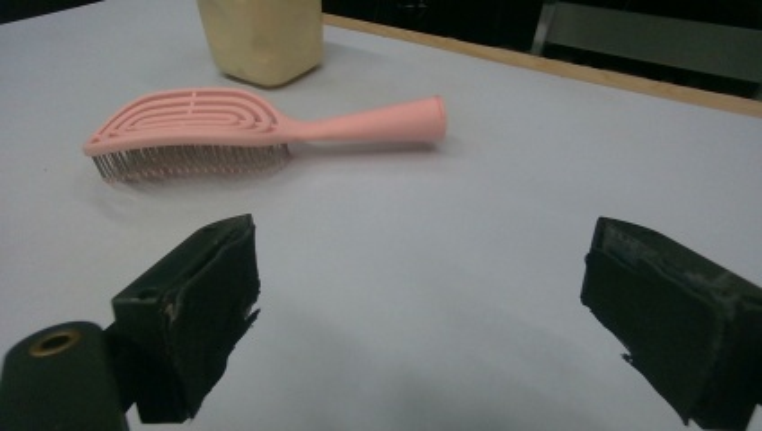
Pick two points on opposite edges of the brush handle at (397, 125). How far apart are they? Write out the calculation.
Physical size: about 8.4 cm
Edges: (317, 141), (446, 116)
Apparent size = sqrt((446 - 317)^2 + (141 - 116)^2) = 131 px
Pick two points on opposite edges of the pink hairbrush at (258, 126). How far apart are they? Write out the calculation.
Physical size: about 21.4 cm
Edges: (90, 139), (444, 112)
Apparent size = sqrt((444 - 90)^2 + (139 - 112)^2) = 355 px
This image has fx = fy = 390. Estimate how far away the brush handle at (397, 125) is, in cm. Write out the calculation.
Distance = focal length * physical size / apparent size = 390 * 8.4 / 131 = 25.0 cm
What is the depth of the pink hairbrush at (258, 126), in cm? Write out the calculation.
Distance = focal length * physical size / apparent size = 390 * 21.4 / 355 = 23.5 cm
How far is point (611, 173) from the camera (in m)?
0.26
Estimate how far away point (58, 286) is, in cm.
18.6
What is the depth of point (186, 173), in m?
0.25
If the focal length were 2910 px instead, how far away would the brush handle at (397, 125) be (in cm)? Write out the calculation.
Distance = focal length * physical size / apparent size = 2910 * 8.4 / 131 = 186.6 cm
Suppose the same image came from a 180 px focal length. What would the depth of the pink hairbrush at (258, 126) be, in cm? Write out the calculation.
Distance = focal length * physical size / apparent size = 180 * 21.4 / 355 = 10.9 cm
